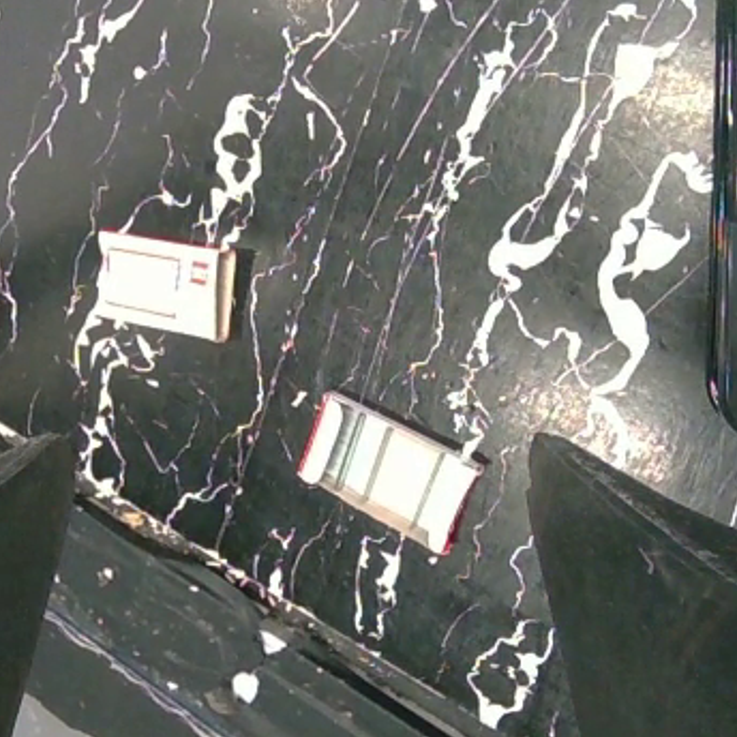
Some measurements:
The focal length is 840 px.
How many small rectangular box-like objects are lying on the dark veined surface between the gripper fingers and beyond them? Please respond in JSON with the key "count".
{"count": 2}
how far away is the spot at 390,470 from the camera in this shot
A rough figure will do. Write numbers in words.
thirty-four centimetres
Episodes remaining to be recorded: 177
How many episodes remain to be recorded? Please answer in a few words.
177 episodes
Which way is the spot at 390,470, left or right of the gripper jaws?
right
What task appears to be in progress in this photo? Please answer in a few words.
Handling small box-like objects with a gripper.
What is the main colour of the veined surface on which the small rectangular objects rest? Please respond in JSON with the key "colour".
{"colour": "black"}
